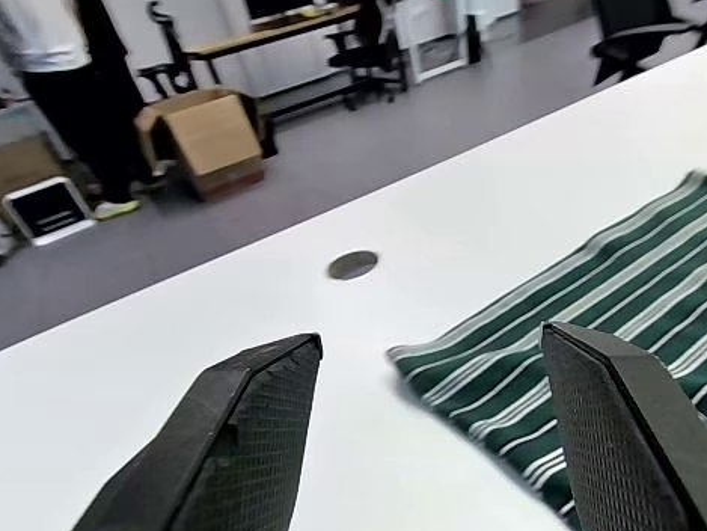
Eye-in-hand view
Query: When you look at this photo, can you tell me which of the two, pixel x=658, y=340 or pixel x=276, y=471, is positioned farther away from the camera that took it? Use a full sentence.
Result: Given pixel x=658, y=340 and pixel x=276, y=471, the farther one from the lens is pixel x=658, y=340.
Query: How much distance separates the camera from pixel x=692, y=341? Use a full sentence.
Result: The depth at pixel x=692, y=341 is 0.266 metres.
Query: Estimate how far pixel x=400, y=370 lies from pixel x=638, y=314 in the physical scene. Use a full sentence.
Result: The distance separating pixel x=638, y=314 and pixel x=400, y=370 is roughly 0.172 metres.
